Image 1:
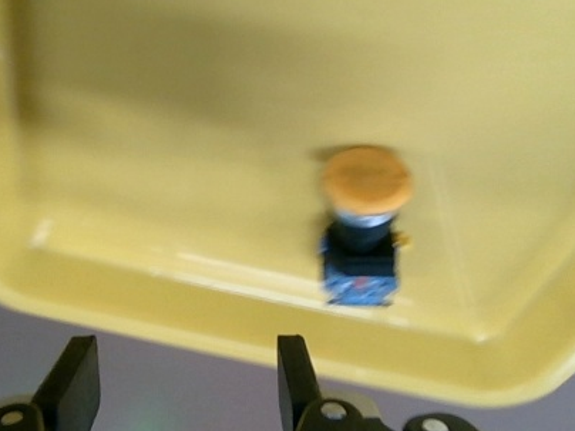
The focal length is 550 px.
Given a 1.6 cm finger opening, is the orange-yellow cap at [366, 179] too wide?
Yes.

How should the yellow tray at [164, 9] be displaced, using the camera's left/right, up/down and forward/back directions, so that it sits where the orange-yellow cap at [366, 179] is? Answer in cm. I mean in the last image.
8.4 cm right, then 6.9 cm down, then 1.5 cm forward.

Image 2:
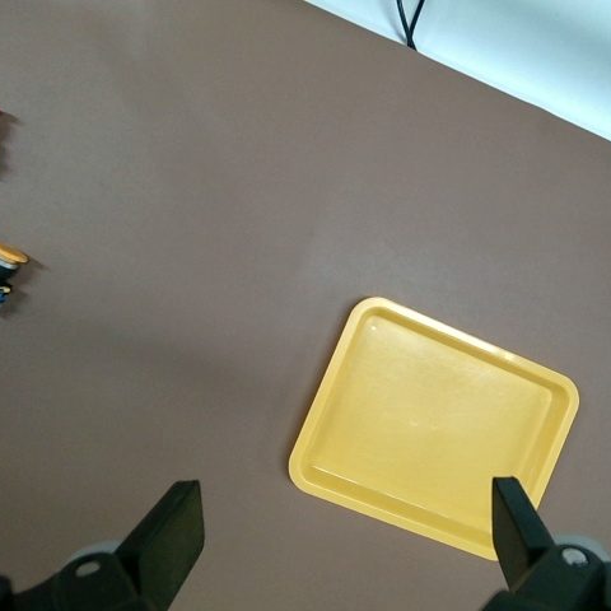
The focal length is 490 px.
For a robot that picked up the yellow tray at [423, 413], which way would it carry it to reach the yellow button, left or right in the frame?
Left.

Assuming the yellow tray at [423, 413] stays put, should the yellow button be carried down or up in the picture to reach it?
Down.

